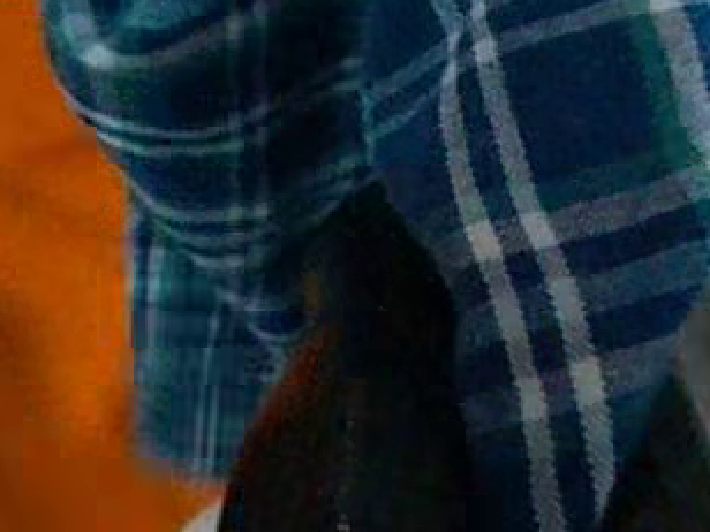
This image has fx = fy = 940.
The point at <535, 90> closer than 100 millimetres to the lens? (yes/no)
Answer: yes
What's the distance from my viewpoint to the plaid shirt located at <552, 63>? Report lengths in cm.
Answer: Approximately 6.0 centimetres.
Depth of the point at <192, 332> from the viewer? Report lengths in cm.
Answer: Its depth is about 13.5 centimetres.
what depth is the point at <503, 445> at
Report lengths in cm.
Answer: That's 6.0 centimetres.
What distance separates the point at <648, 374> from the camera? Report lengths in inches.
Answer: It's 2.3 inches away.
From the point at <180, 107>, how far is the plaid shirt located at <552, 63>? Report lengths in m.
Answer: About 0.043 metres, straight-line.
